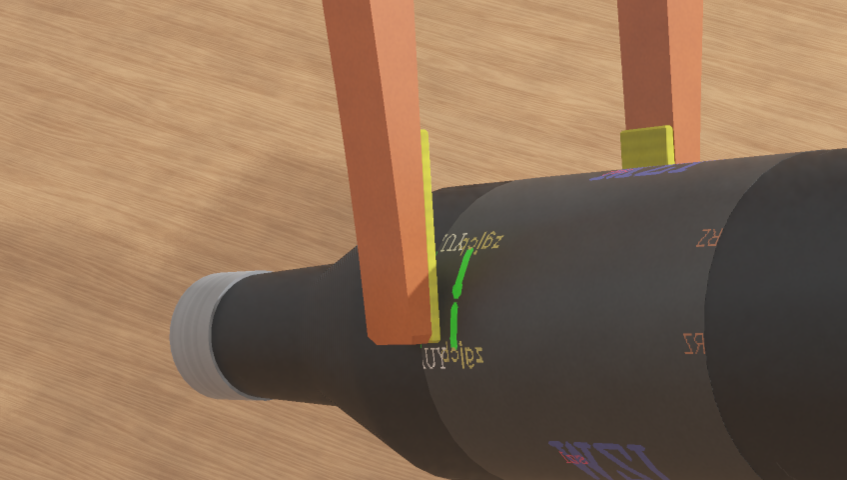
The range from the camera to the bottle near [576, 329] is 15.0 inches.
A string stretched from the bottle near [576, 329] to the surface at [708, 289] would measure 1.3 inches.
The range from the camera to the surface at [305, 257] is 68.2 inches.
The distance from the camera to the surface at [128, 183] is 71.5 inches.
